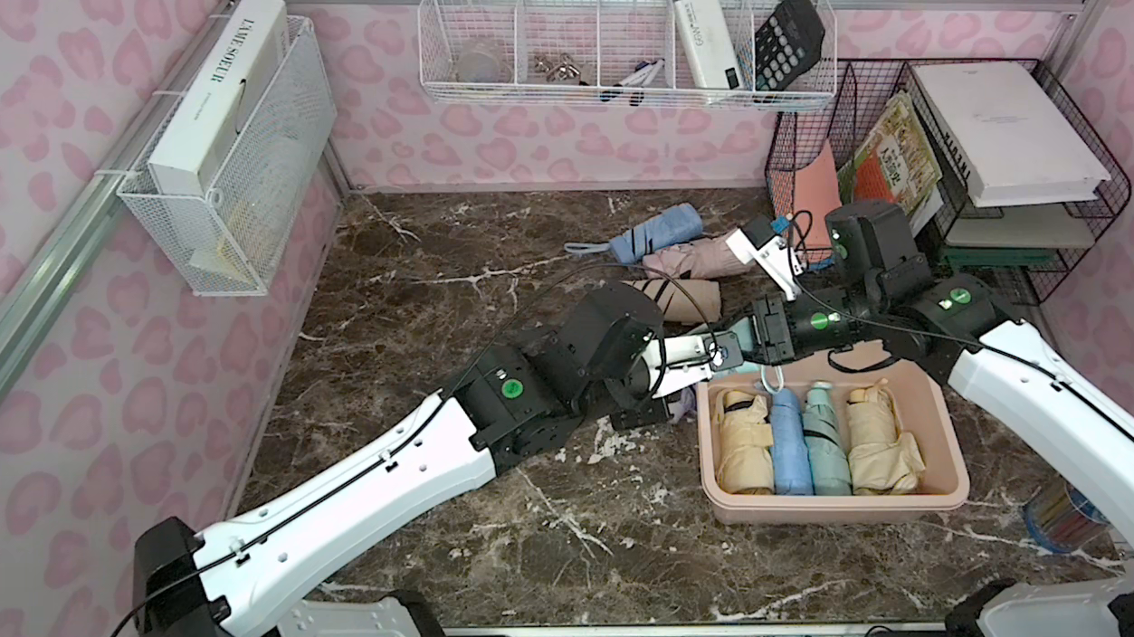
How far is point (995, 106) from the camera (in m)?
0.997
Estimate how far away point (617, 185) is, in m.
1.238
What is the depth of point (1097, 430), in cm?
46.0
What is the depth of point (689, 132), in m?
1.185
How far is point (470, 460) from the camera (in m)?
0.460
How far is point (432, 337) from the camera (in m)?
1.037
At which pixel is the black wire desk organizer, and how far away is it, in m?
(1024, 252), 0.992 m
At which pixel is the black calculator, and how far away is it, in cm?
(786, 43), 93.6 cm
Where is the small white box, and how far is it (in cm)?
(706, 28), 92.9 cm
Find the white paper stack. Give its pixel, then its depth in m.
(1012, 145), 0.943 m
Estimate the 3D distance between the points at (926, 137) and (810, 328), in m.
0.503
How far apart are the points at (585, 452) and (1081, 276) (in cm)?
80.0
